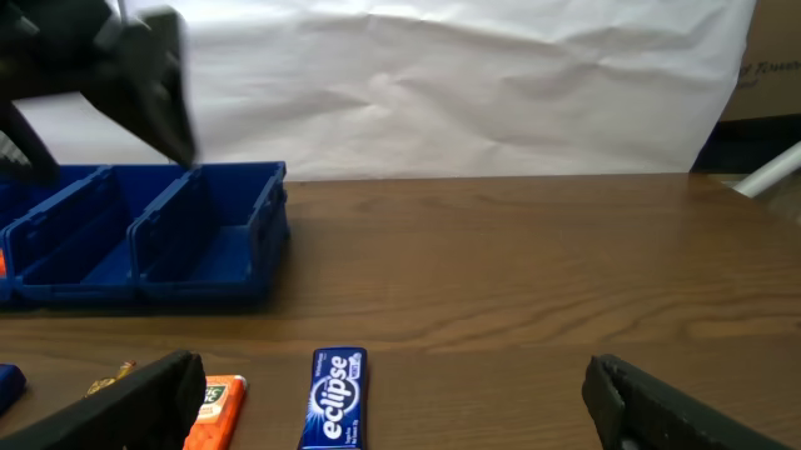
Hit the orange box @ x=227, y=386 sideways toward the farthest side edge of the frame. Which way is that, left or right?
right
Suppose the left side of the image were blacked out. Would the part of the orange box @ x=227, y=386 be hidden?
yes
